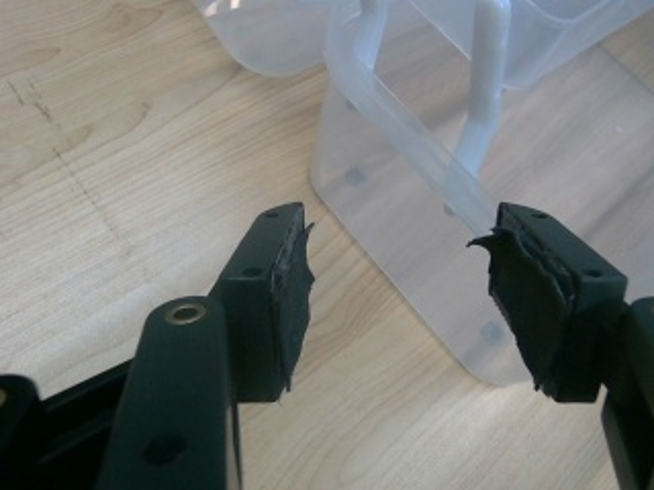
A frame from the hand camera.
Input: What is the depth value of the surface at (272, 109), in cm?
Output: 27.9 centimetres.
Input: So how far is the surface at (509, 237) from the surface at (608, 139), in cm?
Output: 29.3 centimetres.
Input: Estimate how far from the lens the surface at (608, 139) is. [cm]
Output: 31.9 centimetres.
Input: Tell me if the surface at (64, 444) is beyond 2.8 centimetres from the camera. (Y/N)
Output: Y.
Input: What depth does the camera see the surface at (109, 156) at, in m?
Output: 0.250 metres.
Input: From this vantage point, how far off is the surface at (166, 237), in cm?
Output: 23.6 centimetres.
